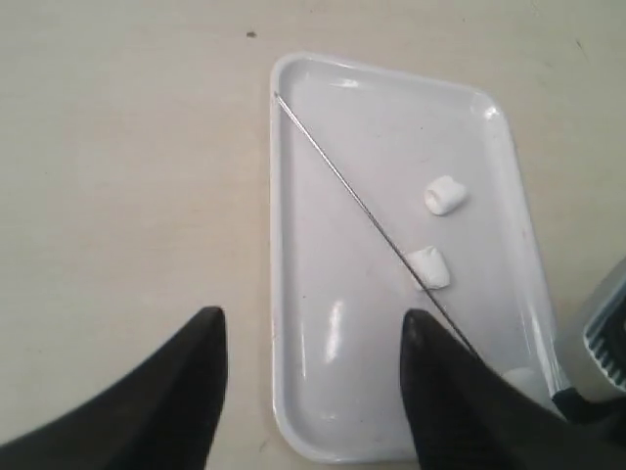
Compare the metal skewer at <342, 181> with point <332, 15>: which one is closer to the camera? The metal skewer at <342, 181> is the nearer one.
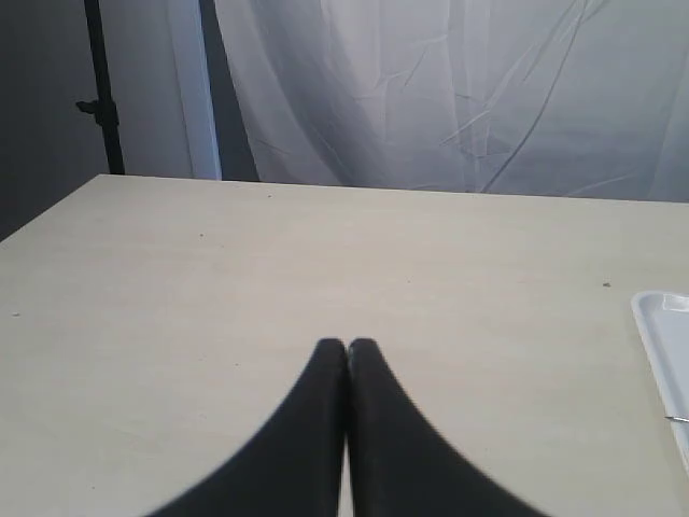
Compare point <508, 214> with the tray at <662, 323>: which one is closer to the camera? The tray at <662, 323> is the nearer one.
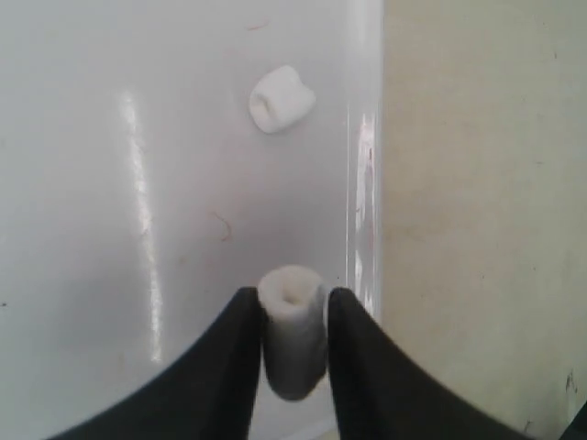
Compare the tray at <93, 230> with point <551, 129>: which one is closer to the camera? The tray at <93, 230> is the nearer one.
